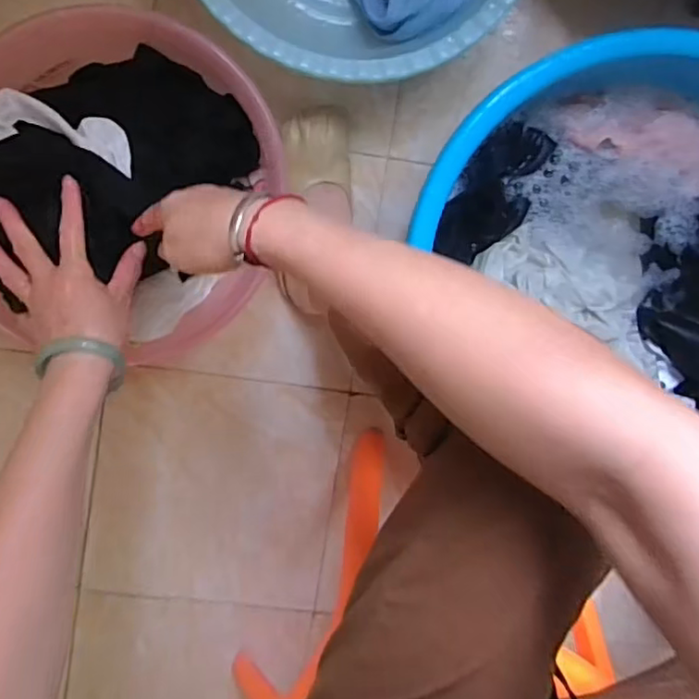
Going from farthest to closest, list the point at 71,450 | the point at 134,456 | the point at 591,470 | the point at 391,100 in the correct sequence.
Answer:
the point at 134,456 > the point at 391,100 > the point at 71,450 > the point at 591,470

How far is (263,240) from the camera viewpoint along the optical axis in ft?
1.08

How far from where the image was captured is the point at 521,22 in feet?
2.25

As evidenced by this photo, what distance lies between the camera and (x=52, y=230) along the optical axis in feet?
1.63

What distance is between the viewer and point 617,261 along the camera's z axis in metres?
0.67

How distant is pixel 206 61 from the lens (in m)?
0.57

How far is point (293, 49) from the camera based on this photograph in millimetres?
554

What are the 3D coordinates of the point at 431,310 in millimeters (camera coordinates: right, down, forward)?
(38, -21, 279)

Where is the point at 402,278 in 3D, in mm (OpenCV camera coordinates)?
(26, -37, 291)

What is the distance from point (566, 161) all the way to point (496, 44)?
180 millimetres

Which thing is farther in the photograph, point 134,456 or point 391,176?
point 134,456

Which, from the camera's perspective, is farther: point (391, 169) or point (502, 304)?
point (391, 169)

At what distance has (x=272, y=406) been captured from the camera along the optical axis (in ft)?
2.55

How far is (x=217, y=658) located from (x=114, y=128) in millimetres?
687

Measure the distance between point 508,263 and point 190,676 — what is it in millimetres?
673

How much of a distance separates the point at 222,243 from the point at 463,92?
488 mm

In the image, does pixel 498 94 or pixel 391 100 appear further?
pixel 391 100

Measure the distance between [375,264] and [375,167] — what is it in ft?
1.47

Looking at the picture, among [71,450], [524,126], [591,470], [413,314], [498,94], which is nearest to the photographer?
[591,470]

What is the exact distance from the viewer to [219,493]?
0.81 metres

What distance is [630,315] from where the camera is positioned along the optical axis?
2.251 feet

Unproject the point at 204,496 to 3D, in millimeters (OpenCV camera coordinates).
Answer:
(-182, 173, 812)

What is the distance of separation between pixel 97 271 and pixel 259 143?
220mm
